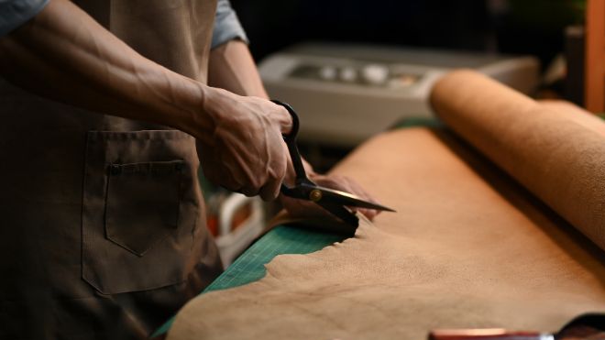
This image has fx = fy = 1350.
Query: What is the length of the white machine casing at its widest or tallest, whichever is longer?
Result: roughly 0.57 meters
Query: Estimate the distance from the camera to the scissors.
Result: roughly 1.85 meters
